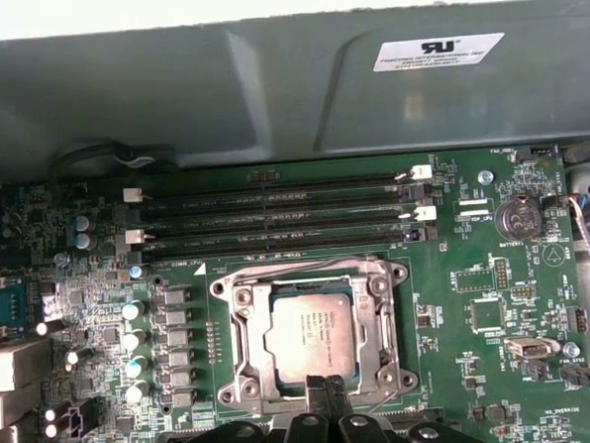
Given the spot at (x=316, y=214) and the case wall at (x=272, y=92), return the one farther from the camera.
The spot at (x=316, y=214)
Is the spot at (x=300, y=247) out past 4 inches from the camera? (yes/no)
Yes
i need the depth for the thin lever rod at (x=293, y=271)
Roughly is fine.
~8 inches
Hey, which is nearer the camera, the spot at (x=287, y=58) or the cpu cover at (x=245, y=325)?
The spot at (x=287, y=58)
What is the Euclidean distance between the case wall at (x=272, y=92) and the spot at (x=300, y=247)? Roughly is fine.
~4 inches
